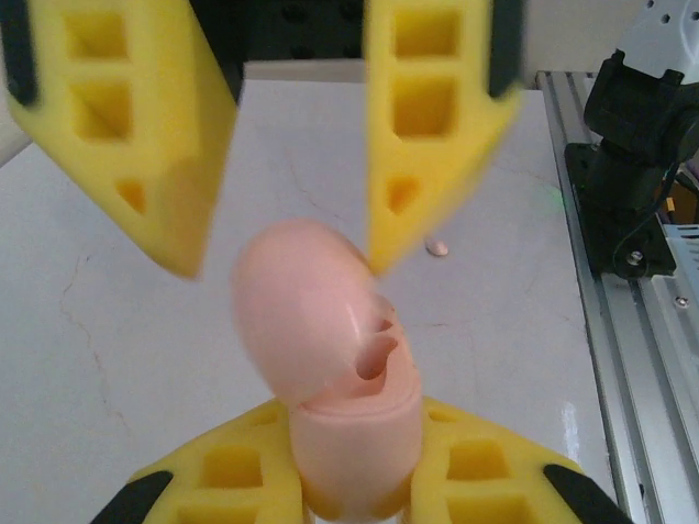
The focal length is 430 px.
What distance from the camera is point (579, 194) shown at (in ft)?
1.48

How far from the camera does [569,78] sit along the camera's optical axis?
638mm

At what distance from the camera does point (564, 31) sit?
0.62 m

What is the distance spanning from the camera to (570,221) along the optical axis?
0.44 m

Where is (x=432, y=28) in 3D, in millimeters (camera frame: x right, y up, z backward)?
(14, 39, -72)

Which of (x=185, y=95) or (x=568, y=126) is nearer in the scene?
(x=185, y=95)

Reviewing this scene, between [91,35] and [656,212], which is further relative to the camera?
[656,212]

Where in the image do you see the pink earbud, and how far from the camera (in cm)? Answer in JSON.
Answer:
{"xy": [437, 248], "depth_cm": 42.0}

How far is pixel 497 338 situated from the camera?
1.150 ft

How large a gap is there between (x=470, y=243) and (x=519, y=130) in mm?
223

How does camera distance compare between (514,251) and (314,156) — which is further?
(314,156)

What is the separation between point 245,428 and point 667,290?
1.373 feet

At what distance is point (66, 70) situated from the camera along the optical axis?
0.234ft

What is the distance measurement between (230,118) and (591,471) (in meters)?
0.31

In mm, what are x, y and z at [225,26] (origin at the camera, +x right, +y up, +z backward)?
(-33, 62, -114)

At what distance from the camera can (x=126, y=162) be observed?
73 millimetres

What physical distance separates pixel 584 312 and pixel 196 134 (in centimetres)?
36.6

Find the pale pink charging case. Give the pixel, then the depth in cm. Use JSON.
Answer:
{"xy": [329, 361], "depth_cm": 5.4}

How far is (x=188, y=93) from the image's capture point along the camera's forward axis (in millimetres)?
87
